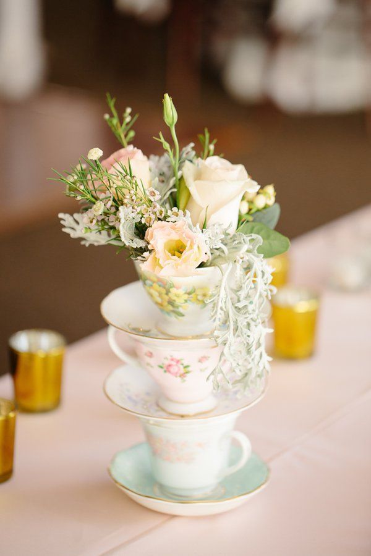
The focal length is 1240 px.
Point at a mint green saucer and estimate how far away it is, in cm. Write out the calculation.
Location: (164, 503)
Opposite edges: (112, 478), (263, 485)
Apparent size = √((263 - 112)² + (485 - 478)²) = 151 px
True size ≈ 13.7 cm
Depth = focal length · true size / apparent size = 1240 · 13.7 / 151 = 112.5 cm
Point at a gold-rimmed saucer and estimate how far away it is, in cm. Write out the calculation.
Location: (149, 392)
Opposite edges: (103, 390), (256, 402)
Apparent size = √((256 - 103)² + (402 - 390)²) = 153 px
True size ≈ 13.9 cm
Depth = focal length · true size / apparent size = 1240 · 13.9 / 153 = 112.7 cm
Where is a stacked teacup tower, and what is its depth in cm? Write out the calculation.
Location: (183, 311)
Opposite edges: (164, 97), (201, 511)
Apparent size = √((201 - 164)² + (511 - 97)²) = 416 px
True size ≈ 35.7 cm
Depth = focal length · true size / apparent size = 1240 · 35.7 / 416 = 106.4 cm
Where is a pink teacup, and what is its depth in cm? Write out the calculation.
Location: (175, 369)
Opposite edges: (108, 327), (216, 400)
Apparent size = √((216 - 108)² + (400 - 327)²) = 130 px
True size ≈ 11.4 cm
Depth = focal length · true size / apparent size = 1240 · 11.4 / 130 = 108.7 cm
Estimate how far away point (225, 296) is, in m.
1.009
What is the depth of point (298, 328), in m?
1.395
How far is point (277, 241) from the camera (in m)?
1.060
